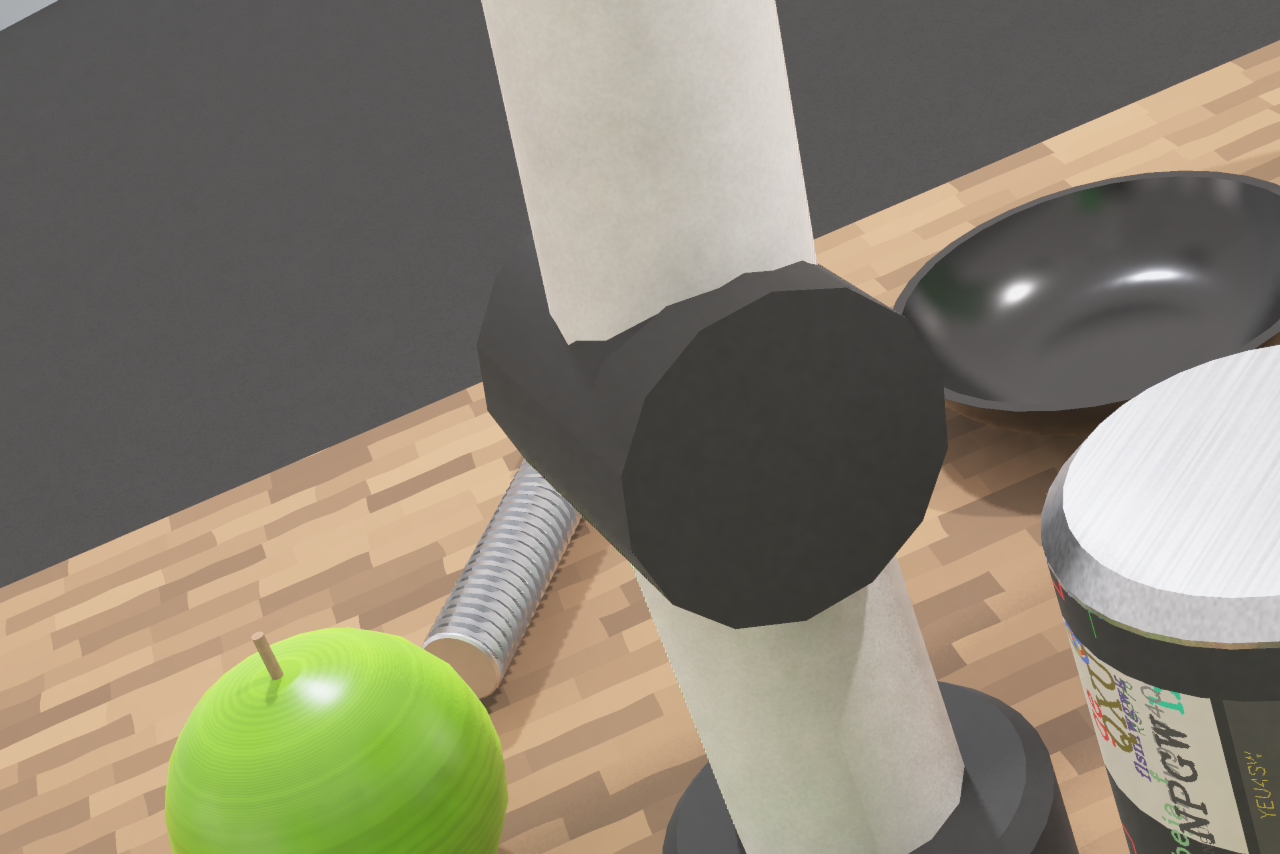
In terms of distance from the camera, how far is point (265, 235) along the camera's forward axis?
275.1 cm

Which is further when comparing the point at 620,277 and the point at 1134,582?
the point at 620,277

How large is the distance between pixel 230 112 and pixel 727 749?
112.12 inches

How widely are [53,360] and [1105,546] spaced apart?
2441 millimetres

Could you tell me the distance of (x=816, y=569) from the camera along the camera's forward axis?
362mm

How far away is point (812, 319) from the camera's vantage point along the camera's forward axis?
34.6 cm

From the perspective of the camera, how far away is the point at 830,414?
353 mm

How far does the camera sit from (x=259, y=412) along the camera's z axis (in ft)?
7.77

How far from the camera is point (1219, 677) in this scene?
297 millimetres

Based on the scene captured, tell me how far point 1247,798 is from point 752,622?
8.4 centimetres

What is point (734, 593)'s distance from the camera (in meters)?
0.36

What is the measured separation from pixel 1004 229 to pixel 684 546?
0.914ft

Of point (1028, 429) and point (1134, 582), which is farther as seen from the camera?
point (1028, 429)

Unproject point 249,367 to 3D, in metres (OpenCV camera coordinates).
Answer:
(-0.408, -0.062, 2.464)

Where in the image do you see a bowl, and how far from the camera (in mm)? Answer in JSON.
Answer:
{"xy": [1099, 296], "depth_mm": 598}

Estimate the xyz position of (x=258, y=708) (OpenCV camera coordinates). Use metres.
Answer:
(-0.073, 0.054, 0.454)

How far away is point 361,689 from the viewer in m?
0.45

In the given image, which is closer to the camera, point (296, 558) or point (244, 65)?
point (296, 558)
